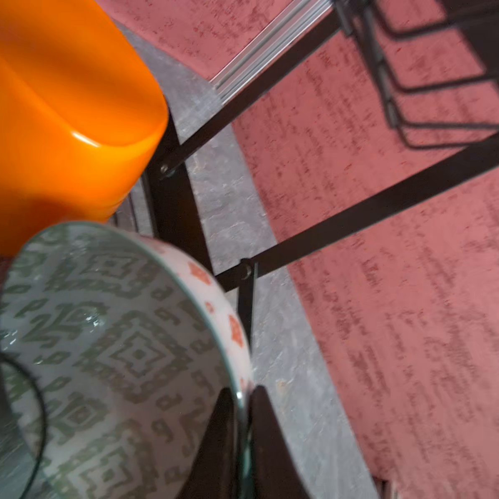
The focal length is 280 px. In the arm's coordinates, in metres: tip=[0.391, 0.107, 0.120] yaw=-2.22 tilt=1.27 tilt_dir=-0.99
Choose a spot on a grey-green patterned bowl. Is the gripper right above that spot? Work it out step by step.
Grey-green patterned bowl: pixel (120, 346)
Spot straight below the gripper: (112, 425)
Offset right in the picture ≈ -0.008 m (as if seen from straight overhead; perspective puts the point's pixel right of the landing spot)
Offset up in the picture ≈ 0.033 m
Picture right, in the arm's axes = (cos(yaw), sin(yaw)) = (cos(-2.22), sin(-2.22)) = (-0.605, -0.797)
Picture up, in the arm's axes = (-sin(yaw), cos(yaw)) = (0.797, -0.605)
Move = offset right * picture right + offset up * picture up = -0.008 * (-0.605, -0.797) + 0.033 * (0.797, -0.605) = (0.031, -0.014) m
New position = tip + move = (0.391, 0.107) + (0.031, -0.014) = (0.422, 0.093) m
Distance to move = sqrt(0.031^2 + (-0.014)^2) = 0.034 m
Lined up (within 0.02 m)? 0.034 >= 0.02, so no
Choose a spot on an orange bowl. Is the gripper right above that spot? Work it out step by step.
Orange bowl: pixel (5, 117)
Spot straight below the gripper: (112, 425)
Offset right in the picture ≈ -0.092 m
Offset up in the picture ≈ 0.075 m
Picture right, in the arm's axes = (cos(yaw), sin(yaw)) = (cos(-2.22), sin(-2.22)) = (-0.605, -0.797)
Picture up, in the arm's axes = (-sin(yaw), cos(yaw)) = (0.797, -0.605)
Move = offset right * picture right + offset up * picture up = -0.092 * (-0.605, -0.797) + 0.075 * (0.797, -0.605) = (0.115, 0.028) m
New position = tip + move = (0.391, 0.107) + (0.115, 0.028) = (0.506, 0.135) m
Distance to move = sqrt(0.115^2 + 0.028^2) = 0.118 m
Lined up (within 0.02 m)? 0.118 >= 0.02, so no
